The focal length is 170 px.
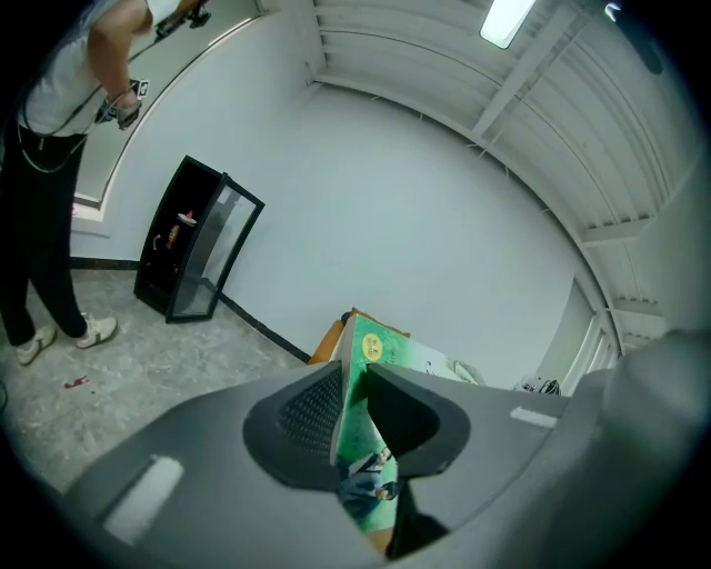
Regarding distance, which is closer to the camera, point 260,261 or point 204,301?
point 204,301

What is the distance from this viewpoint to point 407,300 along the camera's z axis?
1299 millimetres

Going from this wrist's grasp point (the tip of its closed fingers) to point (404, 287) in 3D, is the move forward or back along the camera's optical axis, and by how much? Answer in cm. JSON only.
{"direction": "forward", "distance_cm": 118.9}

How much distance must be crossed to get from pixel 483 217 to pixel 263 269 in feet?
6.665

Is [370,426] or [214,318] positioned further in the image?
[214,318]

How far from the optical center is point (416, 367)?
0.127 meters

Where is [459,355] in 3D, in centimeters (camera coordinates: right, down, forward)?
(93.0, 66.4, 127.7)

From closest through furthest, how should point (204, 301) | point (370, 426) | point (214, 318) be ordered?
point (370, 426) < point (204, 301) < point (214, 318)

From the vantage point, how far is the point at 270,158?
1341 mm

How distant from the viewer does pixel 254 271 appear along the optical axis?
1.372 metres

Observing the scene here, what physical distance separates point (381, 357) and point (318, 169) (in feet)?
5.363

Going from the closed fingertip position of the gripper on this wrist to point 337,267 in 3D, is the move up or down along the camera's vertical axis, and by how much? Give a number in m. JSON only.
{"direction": "up", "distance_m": 0.159}

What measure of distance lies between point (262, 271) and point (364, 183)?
116.4cm

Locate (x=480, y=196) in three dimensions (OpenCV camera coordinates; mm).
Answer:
(1172, -787, 1250)

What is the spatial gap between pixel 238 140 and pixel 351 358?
213.6 cm

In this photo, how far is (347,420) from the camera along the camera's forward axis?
3.52 inches

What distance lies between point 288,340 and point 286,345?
64mm

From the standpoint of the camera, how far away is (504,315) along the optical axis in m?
1.250

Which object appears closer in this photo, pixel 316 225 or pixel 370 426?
pixel 370 426

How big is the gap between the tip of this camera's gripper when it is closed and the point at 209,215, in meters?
1.151

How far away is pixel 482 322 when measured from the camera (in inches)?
49.78

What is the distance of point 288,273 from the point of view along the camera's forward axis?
4.435 feet

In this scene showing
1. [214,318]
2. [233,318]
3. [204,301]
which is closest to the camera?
[204,301]

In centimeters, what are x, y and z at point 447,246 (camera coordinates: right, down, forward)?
(76.9, -28.6, 127.8)

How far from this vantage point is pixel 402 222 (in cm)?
129.4

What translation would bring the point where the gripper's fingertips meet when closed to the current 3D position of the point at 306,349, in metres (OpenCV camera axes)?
(-0.425, 0.542, 1.243)

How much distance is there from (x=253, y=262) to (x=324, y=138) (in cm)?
135.9
